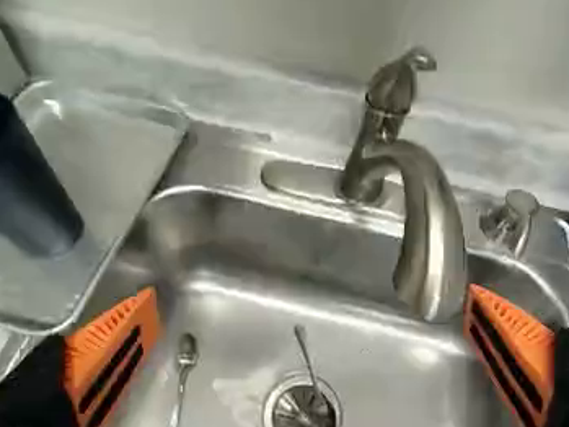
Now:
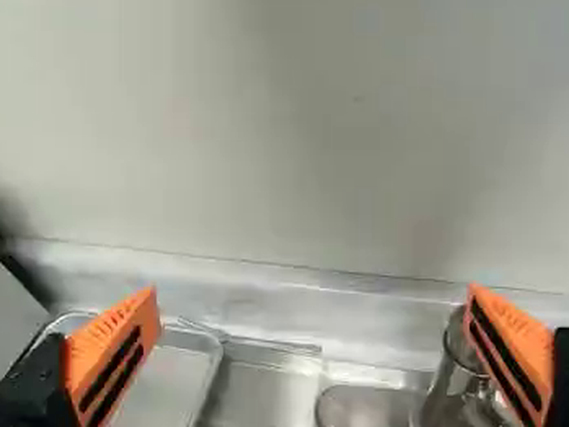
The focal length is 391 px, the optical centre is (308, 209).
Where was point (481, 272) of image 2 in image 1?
hidden
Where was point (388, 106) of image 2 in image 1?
out of view
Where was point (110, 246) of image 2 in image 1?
[84, 21]
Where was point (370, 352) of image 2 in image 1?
[308, 143]
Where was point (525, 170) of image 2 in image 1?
out of view
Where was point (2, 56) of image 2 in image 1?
out of view
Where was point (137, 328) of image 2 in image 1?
on the gripper
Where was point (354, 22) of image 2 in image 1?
out of view
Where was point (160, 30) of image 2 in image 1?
out of view
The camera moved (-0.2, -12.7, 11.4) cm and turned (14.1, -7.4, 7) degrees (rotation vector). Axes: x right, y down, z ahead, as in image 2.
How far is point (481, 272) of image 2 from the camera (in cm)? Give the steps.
Match in image 1: hidden, so can't triangulate
Estimated depth ≈ 39.2 cm
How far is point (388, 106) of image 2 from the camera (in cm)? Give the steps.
Match in image 1: out of view, so can't triangulate
Estimated depth ≈ 29.0 cm
